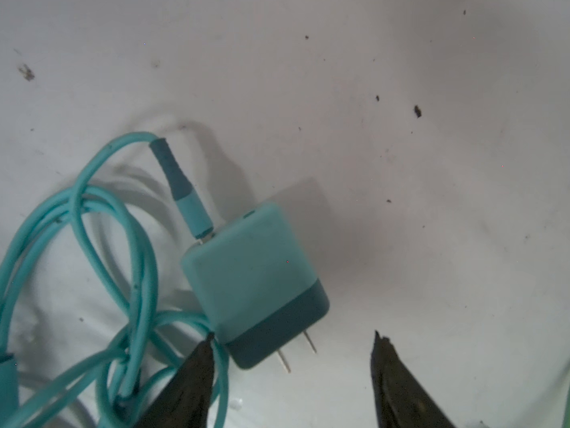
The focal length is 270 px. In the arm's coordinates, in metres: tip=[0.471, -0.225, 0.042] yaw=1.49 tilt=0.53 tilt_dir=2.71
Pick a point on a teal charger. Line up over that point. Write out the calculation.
Teal charger: pixel (253, 271)
Where the gripper would land: (283, 342)
Offset right in the picture ≈ -0.012 m
Offset up in the picture ≈ 0.026 m
Picture right, in the arm's axes = (cos(yaw), sin(yaw)) = (cos(1.49), sin(1.49)) = (0.081, 0.997)
Picture up, in the arm's axes = (-sin(yaw), cos(yaw)) = (-0.997, 0.081)
Move = offset right * picture right + offset up * picture up = -0.012 * (0.081, 0.997) + 0.026 * (-0.997, 0.081) = (-0.027, -0.010) m
Target = tip + move = (0.471, -0.225) + (-0.027, -0.010) = (0.444, -0.235) m
Distance to move = sqrt((-0.027)^2 + (-0.010)^2) = 0.029 m
Already lined up (within 0.02 m)? 0.029 >= 0.02, so no
